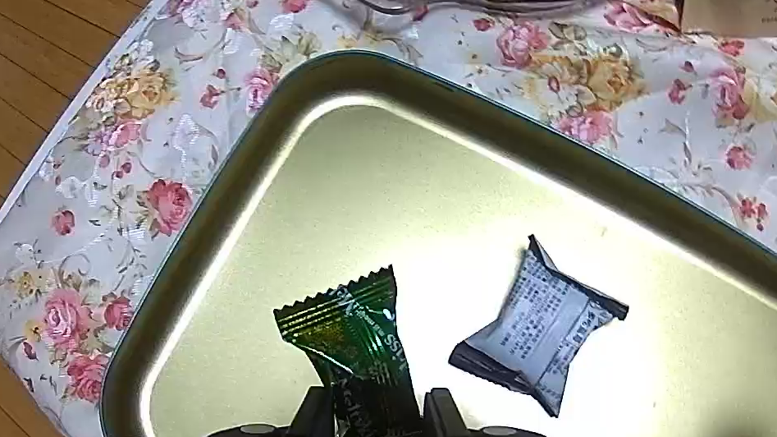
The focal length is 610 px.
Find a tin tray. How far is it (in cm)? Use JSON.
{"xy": [180, 292], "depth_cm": 25.5}
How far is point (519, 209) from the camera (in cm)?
26.1
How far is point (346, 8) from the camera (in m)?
0.280
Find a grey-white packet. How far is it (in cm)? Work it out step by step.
Pixel: (541, 333)
Edges: (503, 386), (575, 280)
Span in the image = √((575 − 503)² + (386 − 280)²) = 128 px
Real span ≈ 5.1 cm
Distance from the camera = focal length × real span / span in the image = 610 × 5.1 / 128 = 24.3 cm
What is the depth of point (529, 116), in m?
0.246
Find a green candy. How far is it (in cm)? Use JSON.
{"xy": [369, 357], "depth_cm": 14.3}
